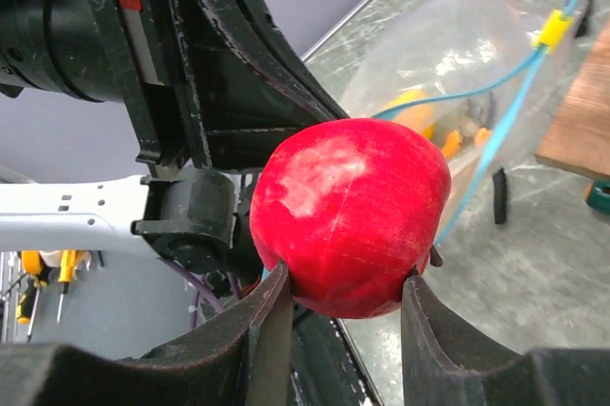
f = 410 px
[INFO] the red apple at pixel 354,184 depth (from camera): 12.8 cm
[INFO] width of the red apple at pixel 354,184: 6.2 cm
